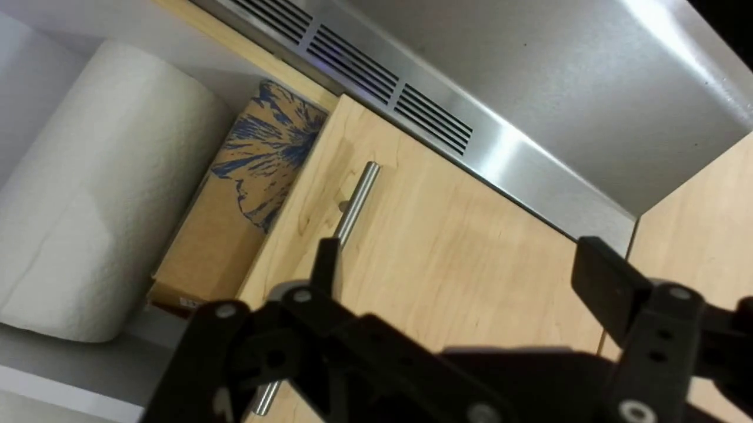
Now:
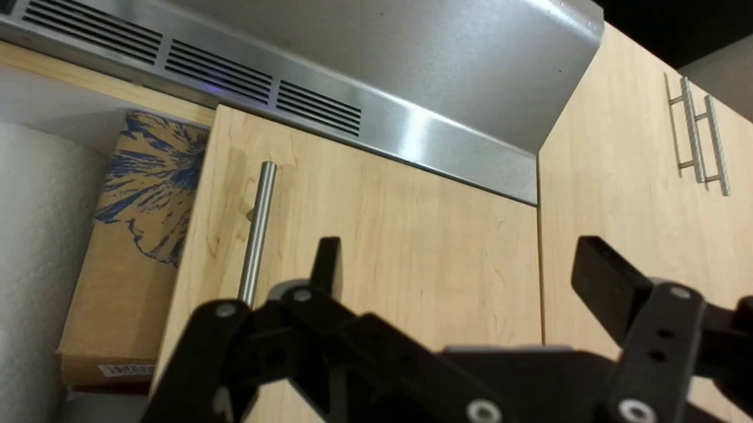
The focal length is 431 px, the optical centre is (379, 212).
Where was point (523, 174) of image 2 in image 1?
[616, 234]
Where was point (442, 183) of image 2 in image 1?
[530, 222]
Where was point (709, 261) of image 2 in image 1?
out of view
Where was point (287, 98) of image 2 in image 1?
[406, 102]
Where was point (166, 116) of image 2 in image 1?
[294, 92]
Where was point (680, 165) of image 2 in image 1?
out of view
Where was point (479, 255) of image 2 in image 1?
[545, 303]
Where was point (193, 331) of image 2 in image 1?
on the gripper
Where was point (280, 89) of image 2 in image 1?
[402, 92]
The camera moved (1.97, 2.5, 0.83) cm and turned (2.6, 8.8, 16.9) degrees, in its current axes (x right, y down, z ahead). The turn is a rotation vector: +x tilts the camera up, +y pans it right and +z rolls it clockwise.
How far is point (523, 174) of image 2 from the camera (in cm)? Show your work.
Same point in image 1: (616, 234)
Lens distortion: small
With the camera's turn undone = (616, 234) rotated by (-2.6, -8.8, -16.9) degrees = (536, 195)
Disparity in y = 195 - 174 = 21 px
Pixels from centre = 195 - 212 = -17 px
Depth = (focal length * move down - pixels from centre * move ahead) / disparity = (431 * 2.5 - (-17) * 0.83) / 21 = (1077.5 - (-14.11)) / 21 = 1091.61 / 21 = 52.0 cm
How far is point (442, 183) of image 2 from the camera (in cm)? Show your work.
Same point in image 1: (530, 222)
Lens distortion: small
With the camera's turn undone = (530, 222) rotated by (-2.6, -8.8, -16.9) degrees = (459, 207)
Disparity in y = 207 - 183 = 24 px
Pixels from centre = 207 - 212 = -5 px
Depth = (focal length * move down - pixels from centre * move ahead) / disparity = (431 * 2.5 - (-5) * 0.83) / 24 = (1077.5 - (-4.15)) / 24 = 1081.65 / 24 = 45.1 cm
